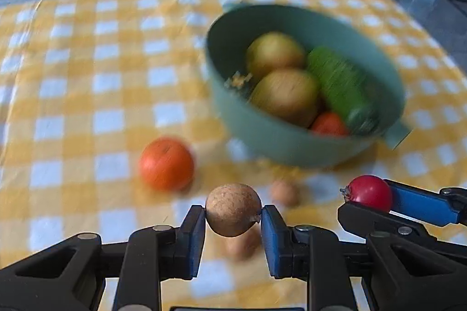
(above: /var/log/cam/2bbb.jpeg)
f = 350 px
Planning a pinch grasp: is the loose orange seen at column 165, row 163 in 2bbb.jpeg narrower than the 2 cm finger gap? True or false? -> False.
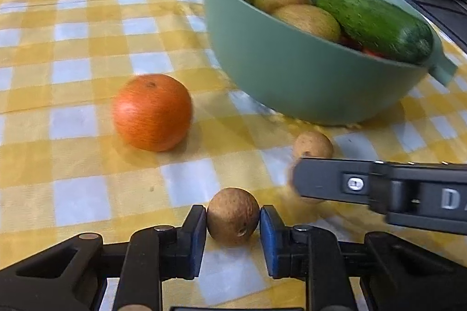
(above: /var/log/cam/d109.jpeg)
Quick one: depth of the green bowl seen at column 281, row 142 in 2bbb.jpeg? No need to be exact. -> The green bowl seen at column 281, row 142 in 2bbb.jpeg sits about 26 cm away.
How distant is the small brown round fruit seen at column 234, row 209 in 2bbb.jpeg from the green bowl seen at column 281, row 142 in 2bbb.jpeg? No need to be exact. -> Somewhere around 13 cm.
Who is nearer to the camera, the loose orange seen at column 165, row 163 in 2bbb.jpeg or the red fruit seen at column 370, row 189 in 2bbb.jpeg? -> The red fruit.
